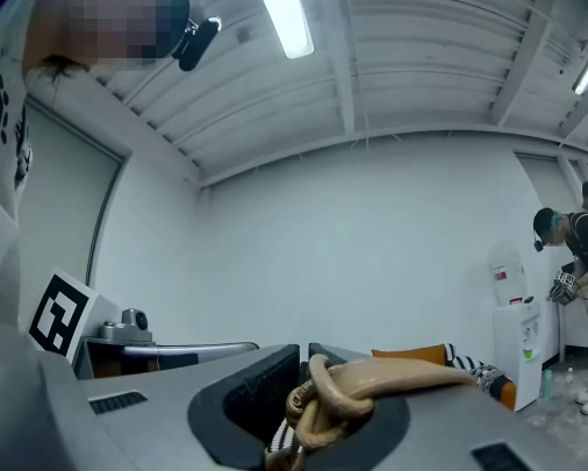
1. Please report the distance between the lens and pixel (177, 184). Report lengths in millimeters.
1743 mm
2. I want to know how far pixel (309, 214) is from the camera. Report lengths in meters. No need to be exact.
1.61 m
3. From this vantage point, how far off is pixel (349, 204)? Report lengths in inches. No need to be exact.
60 in
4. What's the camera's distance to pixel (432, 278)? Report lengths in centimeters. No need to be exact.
110 cm
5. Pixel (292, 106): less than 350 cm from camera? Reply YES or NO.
YES
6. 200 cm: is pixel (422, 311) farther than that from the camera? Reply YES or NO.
NO
